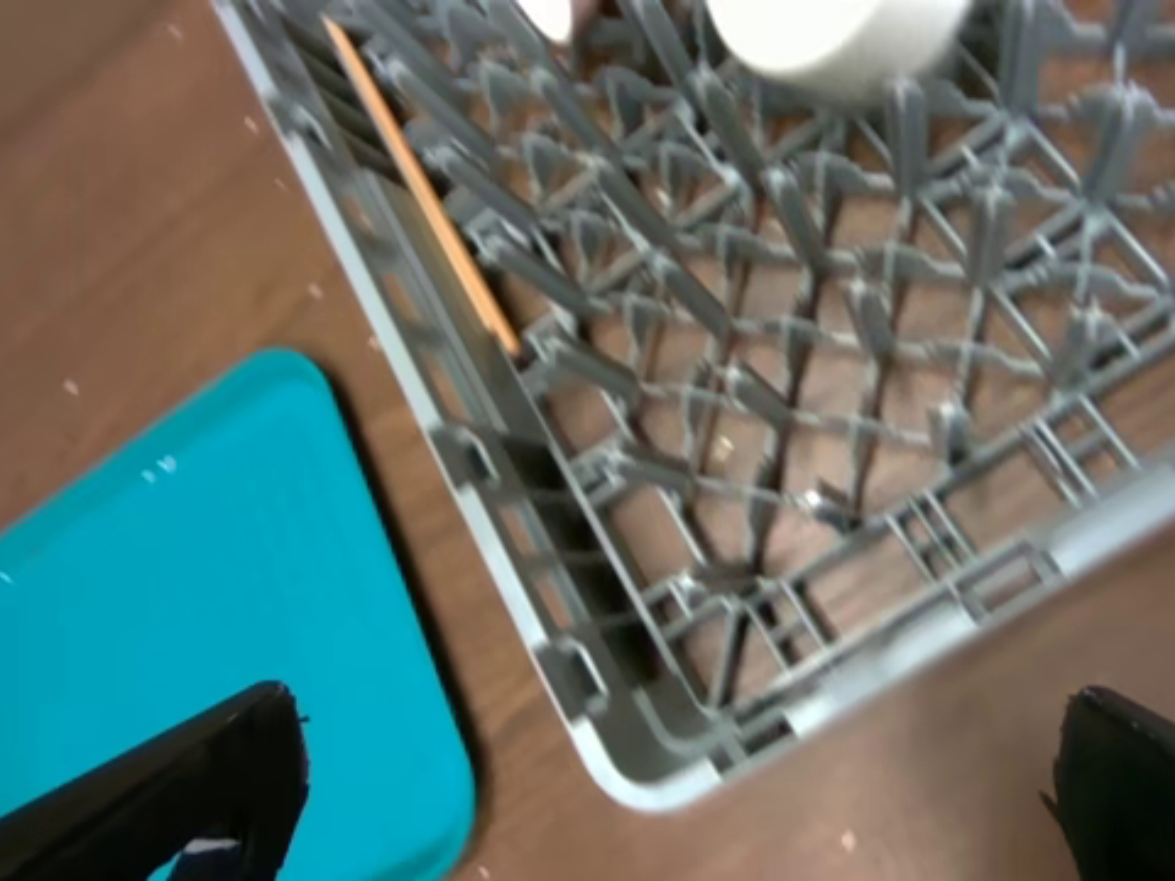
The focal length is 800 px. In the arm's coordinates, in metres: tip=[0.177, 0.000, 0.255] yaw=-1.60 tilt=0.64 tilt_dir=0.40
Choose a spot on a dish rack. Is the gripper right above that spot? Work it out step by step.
Dish rack: at (933, 329)
Going straight down, the gripper lands at: (859, 602)
Error right in the picture ≈ 0.035 m
Error up in the picture ≈ 0.119 m
Picture right, in the arm's axes = (cos(yaw), sin(yaw)) = (cos(-1.60), sin(-1.60)) = (-0.029, -1.000)
Picture up, in the arm's axes = (-sin(yaw), cos(yaw)) = (1.000, -0.029)
Move = error right × picture right + error up × picture up = 0.035 × (-0.029, -1.000) + 0.119 × (1.000, -0.029) = (0.118, -0.038) m
Goal = tip + move = (0.177, 0.000) + (0.118, -0.038) = (0.295, -0.038) m
Length of the move = √(0.118² + (-0.038)²) = 0.124 m
Lined up (within 0.02 m)? 0.124 ≥ 0.02, so no
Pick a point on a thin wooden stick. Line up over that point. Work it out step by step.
Thin wooden stick: at (444, 228)
Going straight down, the gripper lands at: (859, 602)
Error right in the picture ≈ -0.207 m
Error up in the picture ≈ 0.186 m
Picture right, in the arm's axes = (cos(yaw), sin(yaw)) = (cos(-1.60), sin(-1.60)) = (-0.029, -1.000)
Picture up, in the arm's axes = (-sin(yaw), cos(yaw)) = (1.000, -0.029)
Move = error right × picture right + error up × picture up = -0.207 × (-0.029, -1.000) + 0.186 × (1.000, -0.029) = (0.192, 0.202) m
Goal = tip + move = (0.177, 0.000) + (0.192, 0.202) = (0.369, 0.202) m
Length of the move = √(0.192² + 0.202²) = 0.279 m
Lined up to begin with (within 0.02 m)? 0.279 ≥ 0.02, so no
